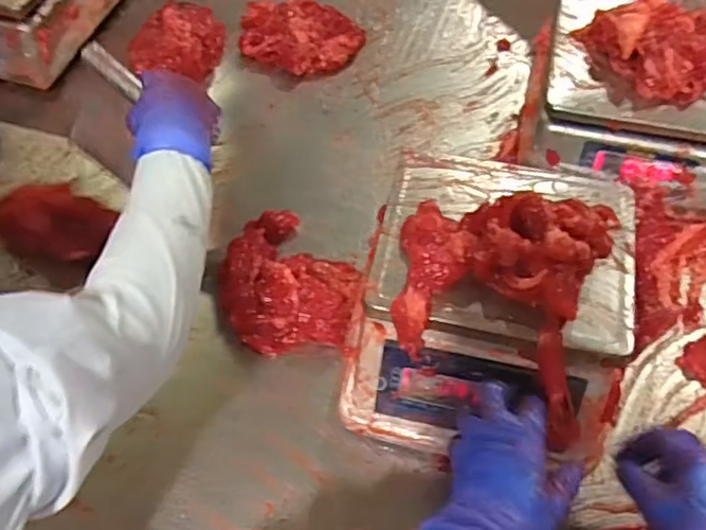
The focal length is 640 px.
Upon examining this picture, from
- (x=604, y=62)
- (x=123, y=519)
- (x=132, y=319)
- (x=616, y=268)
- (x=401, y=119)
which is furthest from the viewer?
(x=401, y=119)

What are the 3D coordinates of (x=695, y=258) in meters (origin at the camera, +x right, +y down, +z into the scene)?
(0.370, -0.007, 0.682)

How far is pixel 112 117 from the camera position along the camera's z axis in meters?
0.714

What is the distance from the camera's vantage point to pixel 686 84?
0.642 meters

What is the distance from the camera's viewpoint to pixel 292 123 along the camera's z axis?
0.813 m

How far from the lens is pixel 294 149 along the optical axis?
0.796 m

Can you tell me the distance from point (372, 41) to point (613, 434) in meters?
0.588

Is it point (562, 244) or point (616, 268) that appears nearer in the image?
point (562, 244)

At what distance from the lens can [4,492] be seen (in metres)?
0.328

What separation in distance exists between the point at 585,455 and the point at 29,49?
2.615 ft

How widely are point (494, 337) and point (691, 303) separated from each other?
11.43 inches

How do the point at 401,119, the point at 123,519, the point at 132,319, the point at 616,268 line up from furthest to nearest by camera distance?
the point at 401,119 → the point at 123,519 → the point at 616,268 → the point at 132,319

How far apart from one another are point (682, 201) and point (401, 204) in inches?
13.44

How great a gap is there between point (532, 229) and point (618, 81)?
293mm

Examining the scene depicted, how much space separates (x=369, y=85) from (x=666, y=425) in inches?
21.01

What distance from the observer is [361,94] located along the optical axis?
2.738 feet

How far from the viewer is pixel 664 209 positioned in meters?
0.684

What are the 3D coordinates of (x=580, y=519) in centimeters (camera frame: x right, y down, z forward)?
(19.9, 22.2, 54.6)

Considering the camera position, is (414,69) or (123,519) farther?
(414,69)

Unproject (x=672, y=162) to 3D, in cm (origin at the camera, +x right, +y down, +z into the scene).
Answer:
(33.8, -10.8, 67.3)

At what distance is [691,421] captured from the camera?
23.24 inches

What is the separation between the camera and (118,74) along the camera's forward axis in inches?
24.98

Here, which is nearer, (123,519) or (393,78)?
(123,519)
